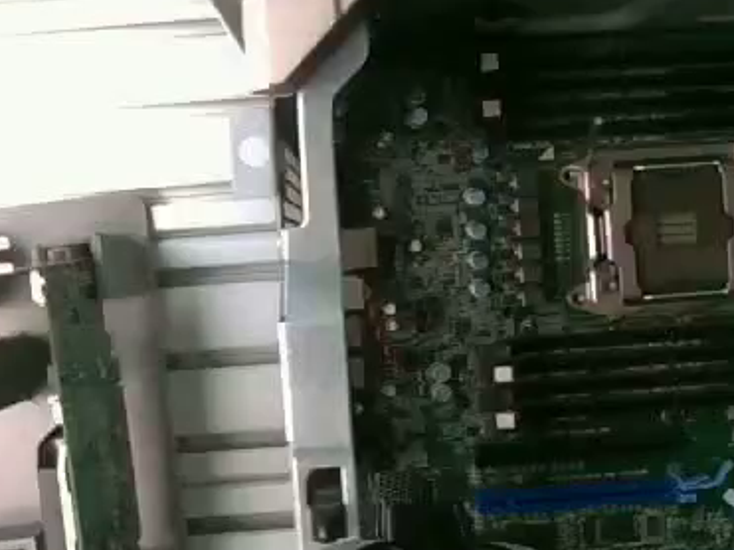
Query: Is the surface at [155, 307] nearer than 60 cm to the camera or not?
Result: Yep
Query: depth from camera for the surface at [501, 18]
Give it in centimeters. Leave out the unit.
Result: 33.6
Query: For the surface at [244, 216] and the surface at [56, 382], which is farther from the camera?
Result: surface at [244, 216]
